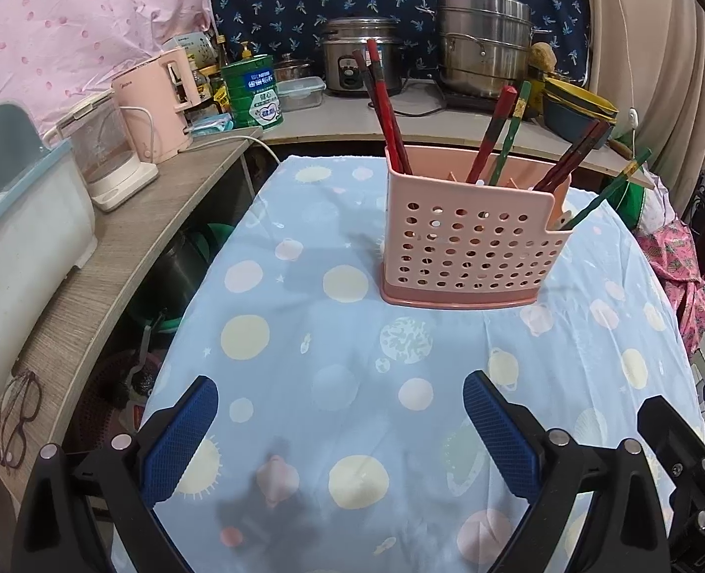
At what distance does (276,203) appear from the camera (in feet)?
1.43

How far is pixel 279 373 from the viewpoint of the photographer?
0.874 feet

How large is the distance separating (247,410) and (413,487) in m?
0.15

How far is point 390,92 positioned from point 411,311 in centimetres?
78.1

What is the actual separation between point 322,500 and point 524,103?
0.37 metres

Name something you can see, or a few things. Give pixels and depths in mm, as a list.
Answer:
- tablecloth [337, 341]: 286 mm
- pink perforated holder [471, 247]: 247 mm

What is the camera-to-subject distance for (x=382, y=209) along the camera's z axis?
41.6 centimetres

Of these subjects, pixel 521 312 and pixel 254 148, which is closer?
pixel 521 312

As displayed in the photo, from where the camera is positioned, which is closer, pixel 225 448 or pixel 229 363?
pixel 225 448

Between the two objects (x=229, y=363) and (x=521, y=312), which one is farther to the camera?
(x=521, y=312)

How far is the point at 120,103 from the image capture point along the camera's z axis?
1.342 feet

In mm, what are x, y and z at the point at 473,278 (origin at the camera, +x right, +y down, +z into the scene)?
(116, -7, 276)

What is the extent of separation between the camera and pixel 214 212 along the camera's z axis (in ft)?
2.39

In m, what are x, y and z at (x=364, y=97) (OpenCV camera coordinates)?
(0.042, -0.561, 0.786)

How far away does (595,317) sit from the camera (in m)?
0.28

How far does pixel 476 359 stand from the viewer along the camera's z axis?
10.47 inches

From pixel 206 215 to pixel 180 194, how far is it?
32.9 centimetres

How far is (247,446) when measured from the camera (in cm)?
22.2
